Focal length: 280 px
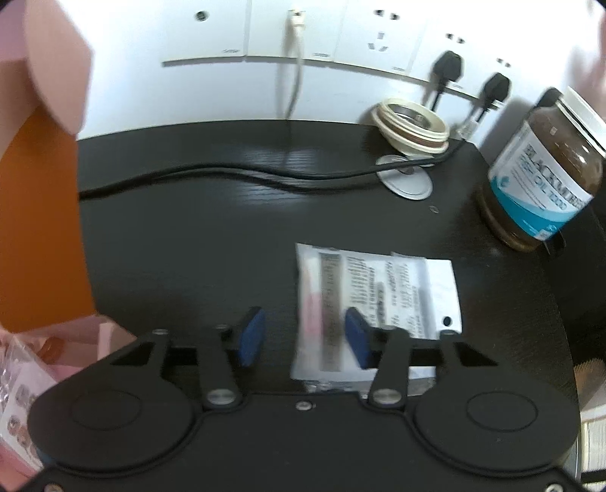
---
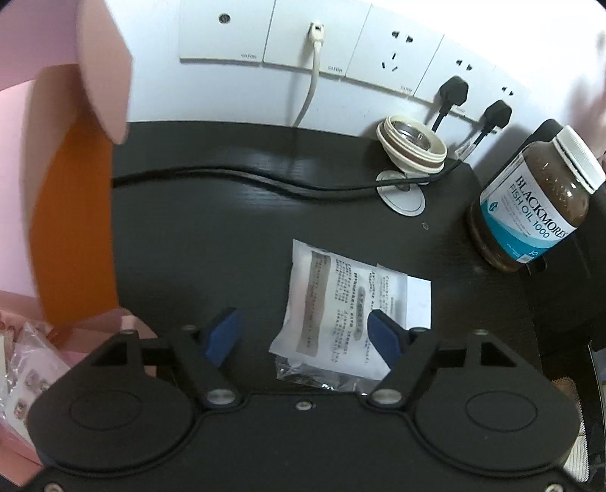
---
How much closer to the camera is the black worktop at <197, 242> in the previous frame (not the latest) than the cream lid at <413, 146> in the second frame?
2.9 inches
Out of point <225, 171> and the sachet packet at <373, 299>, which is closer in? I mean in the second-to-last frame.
the sachet packet at <373, 299>
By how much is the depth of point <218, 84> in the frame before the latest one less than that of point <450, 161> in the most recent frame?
3.7 inches
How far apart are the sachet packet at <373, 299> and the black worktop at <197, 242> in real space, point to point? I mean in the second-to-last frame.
4.9 inches
